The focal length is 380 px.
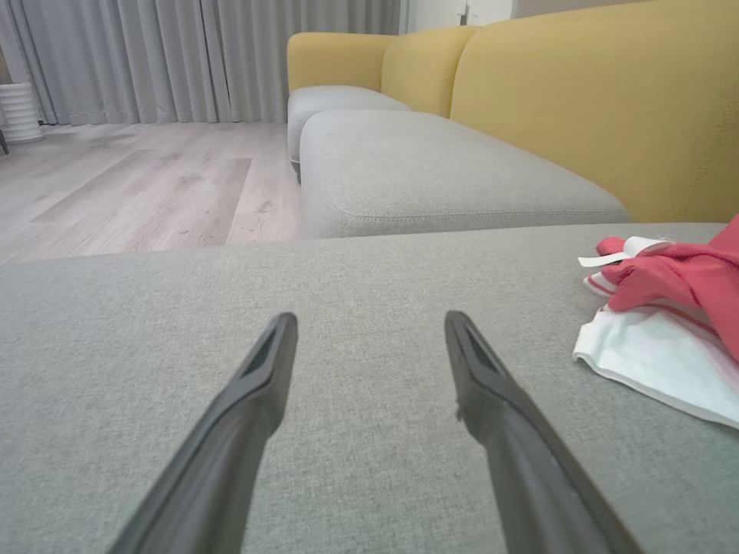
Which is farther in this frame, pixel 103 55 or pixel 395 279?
pixel 103 55

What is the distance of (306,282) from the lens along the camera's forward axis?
306 millimetres

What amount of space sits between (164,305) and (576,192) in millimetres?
675

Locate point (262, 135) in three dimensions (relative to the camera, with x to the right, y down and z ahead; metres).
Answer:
(-0.788, -1.049, 2.815)

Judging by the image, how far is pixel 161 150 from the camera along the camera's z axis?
2.30 meters

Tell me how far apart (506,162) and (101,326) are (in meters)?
0.74

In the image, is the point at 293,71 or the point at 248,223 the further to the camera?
the point at 293,71

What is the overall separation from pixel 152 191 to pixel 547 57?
1.57 meters

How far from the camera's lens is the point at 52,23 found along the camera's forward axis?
105.47 inches

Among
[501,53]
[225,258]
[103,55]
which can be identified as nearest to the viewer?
[225,258]

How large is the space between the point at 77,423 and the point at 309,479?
12.3 centimetres

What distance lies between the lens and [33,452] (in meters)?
0.17

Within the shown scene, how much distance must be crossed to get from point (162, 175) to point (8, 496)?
77.88 inches

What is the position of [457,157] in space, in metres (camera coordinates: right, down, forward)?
(0.176, -0.239, 0.762)

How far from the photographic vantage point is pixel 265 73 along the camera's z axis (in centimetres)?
315.2

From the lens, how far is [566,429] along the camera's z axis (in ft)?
0.61

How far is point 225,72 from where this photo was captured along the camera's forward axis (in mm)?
3083

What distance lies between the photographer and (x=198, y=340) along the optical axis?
9.31 inches

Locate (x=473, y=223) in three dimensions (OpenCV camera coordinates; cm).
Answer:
(16.7, -8.6, 61.2)

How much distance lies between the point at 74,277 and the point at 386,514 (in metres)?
0.33

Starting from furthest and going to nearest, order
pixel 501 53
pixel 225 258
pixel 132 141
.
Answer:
pixel 132 141
pixel 501 53
pixel 225 258

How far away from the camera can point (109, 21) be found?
275.9 centimetres
